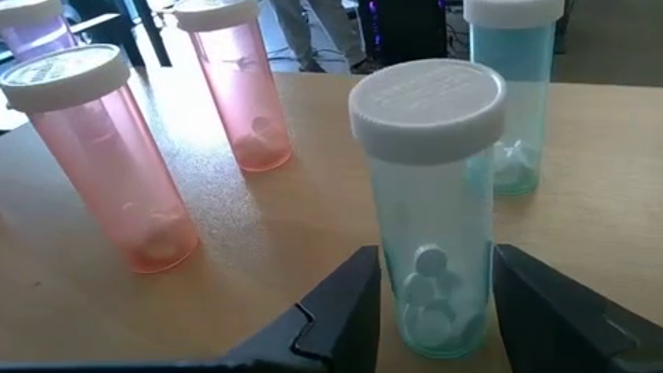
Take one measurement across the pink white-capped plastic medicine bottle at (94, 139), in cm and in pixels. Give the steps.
Actual size ≈ 6.4 cm
Edge pixels: (52, 54), (160, 269)
Apparent size = √((160 - 52)² + (269 - 54)²) = 241 px
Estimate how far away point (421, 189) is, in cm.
7.4
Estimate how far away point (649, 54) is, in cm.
271.2
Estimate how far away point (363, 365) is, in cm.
7.8
